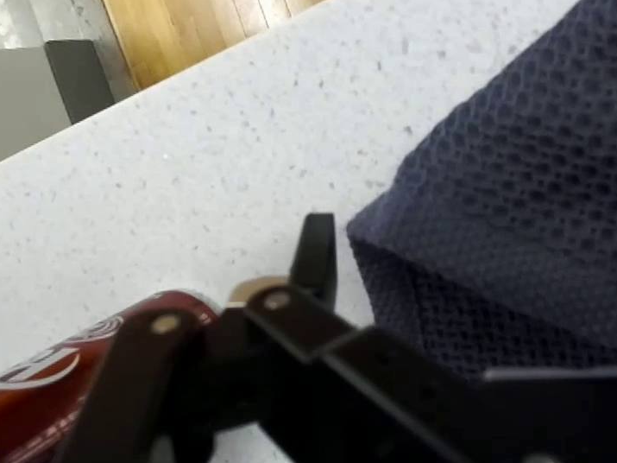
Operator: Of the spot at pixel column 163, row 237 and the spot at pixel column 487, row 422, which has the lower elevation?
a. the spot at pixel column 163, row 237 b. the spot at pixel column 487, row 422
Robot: a.
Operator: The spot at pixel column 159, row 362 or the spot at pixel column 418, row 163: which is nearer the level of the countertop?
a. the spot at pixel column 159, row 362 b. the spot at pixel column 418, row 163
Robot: b.
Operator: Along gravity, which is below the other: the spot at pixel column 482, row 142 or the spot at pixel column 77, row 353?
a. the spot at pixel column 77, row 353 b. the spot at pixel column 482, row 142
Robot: b.
